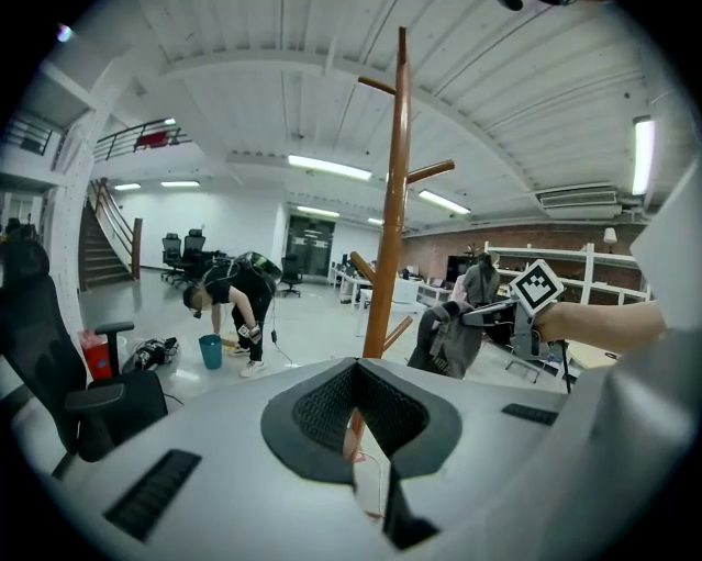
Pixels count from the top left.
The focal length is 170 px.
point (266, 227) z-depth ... 11.7ft
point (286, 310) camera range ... 10.0ft
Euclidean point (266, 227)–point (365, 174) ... 8.7ft
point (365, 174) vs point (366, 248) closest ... point (365, 174)
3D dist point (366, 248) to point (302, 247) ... 6.5ft
